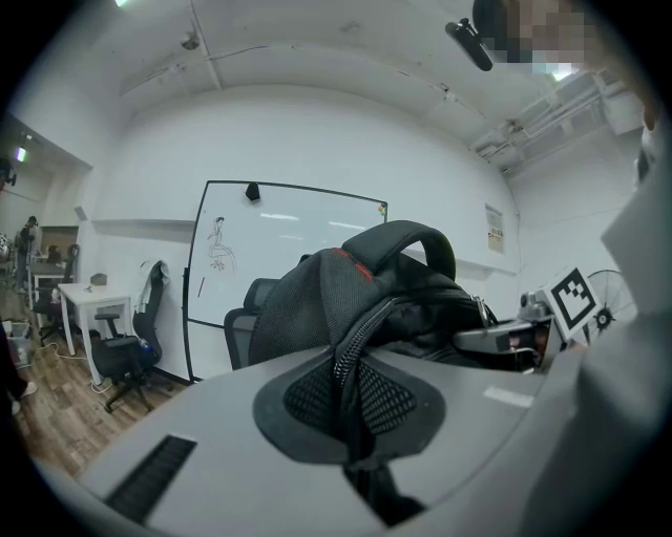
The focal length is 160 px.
How far away from the viewer does the spot at pixel column 321, row 125 sit?
Approximately 109.3 centimetres.
is the spot at pixel column 204, row 237 nearer to camera compared to the spot at pixel column 340, row 168
(Y/N)
Y.
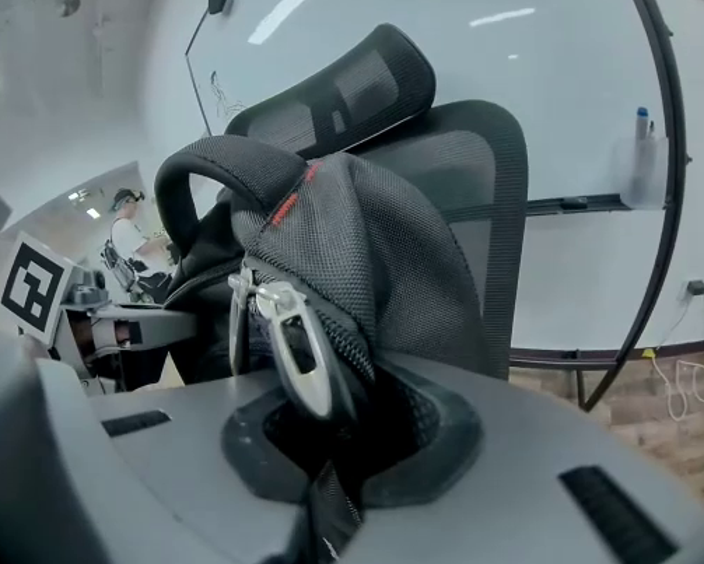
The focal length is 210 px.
How far away from the viewer does the spot at pixel column 521, row 143 sit?
Approximately 18.4 centimetres.
is the spot at pixel column 410, row 94 nearer to camera compared to the spot at pixel column 503, row 188
(Y/N)
Y.
